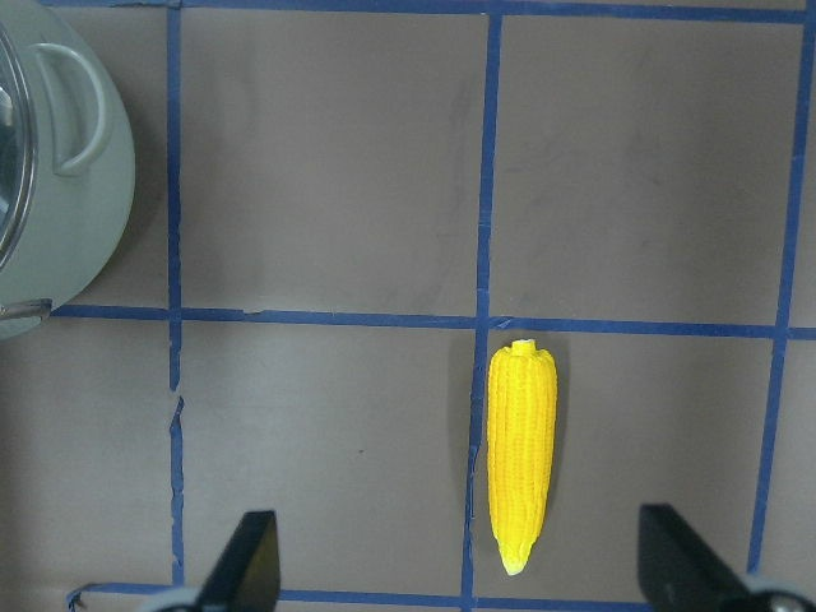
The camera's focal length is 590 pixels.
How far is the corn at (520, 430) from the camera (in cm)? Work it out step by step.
Physical span ≈ 18.3 cm
Endpoints: (517, 573), (523, 341)
Span in the image = √((523 − 517)² + (573 − 341)²) = 232 px
Depth = focal length × physical span ÷ span in the image = 590 × 18.3 ÷ 232 = 46.5 cm
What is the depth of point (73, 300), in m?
0.467
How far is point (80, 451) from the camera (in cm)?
48.3
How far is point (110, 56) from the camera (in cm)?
44.4
